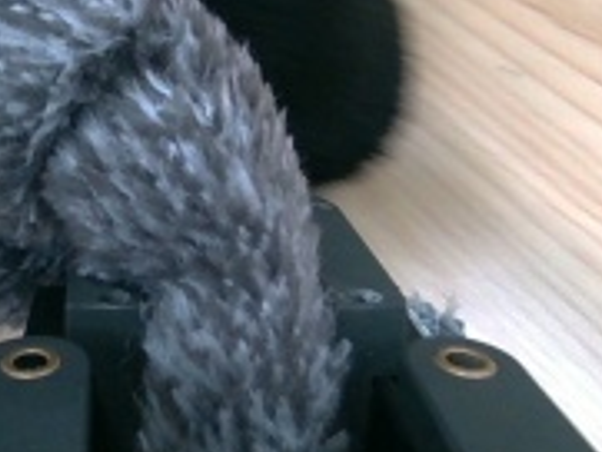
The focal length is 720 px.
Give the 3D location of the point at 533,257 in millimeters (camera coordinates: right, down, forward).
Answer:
(45, 6, 158)

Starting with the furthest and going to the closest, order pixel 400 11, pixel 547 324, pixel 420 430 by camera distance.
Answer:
pixel 400 11 → pixel 547 324 → pixel 420 430

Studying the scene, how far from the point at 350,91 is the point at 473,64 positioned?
2.8 cm

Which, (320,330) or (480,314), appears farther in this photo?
(480,314)

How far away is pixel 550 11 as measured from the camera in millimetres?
176

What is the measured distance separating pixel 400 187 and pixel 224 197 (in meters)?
0.09

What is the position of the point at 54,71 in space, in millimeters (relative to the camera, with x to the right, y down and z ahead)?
(-26, -17, 74)

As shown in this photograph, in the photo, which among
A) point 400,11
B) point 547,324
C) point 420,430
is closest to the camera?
point 420,430

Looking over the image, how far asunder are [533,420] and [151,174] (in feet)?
0.14

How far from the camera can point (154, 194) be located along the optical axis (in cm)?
7.6

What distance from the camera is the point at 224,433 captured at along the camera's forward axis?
74 mm

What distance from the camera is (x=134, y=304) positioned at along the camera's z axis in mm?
79

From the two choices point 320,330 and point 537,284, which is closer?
point 320,330

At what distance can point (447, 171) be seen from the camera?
0.16 metres

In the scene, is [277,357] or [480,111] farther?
[480,111]

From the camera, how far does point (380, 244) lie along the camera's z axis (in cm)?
15.8

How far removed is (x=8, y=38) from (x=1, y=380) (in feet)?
0.12

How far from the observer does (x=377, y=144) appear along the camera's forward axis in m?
0.17

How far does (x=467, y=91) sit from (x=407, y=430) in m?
0.11

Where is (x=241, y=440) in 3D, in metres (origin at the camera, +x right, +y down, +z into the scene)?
(-0.006, 0.022, 0.074)

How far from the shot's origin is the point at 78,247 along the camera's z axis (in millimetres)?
83

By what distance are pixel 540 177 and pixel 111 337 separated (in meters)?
0.11

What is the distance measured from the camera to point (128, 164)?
0.250ft
